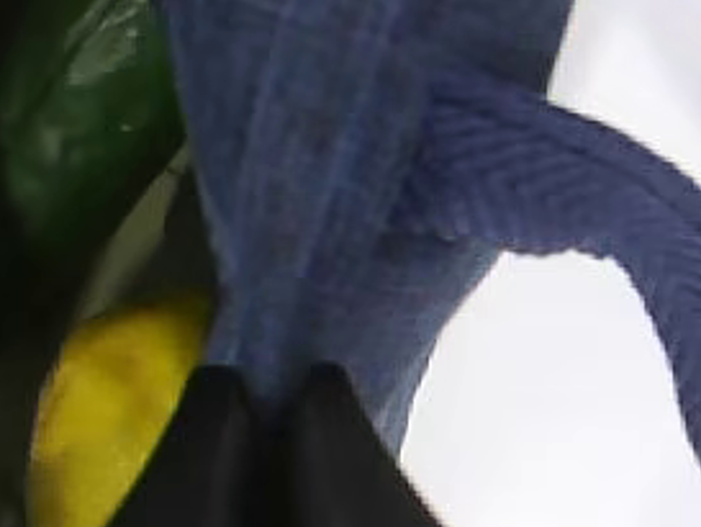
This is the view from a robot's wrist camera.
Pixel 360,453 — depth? 101 mm
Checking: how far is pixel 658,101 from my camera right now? 325 mm
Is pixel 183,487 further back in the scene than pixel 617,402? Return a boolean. false
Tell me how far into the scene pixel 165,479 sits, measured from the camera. 97 mm
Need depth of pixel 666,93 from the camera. 325 mm
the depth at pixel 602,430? 335 mm
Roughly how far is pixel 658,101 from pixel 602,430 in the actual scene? 86 mm
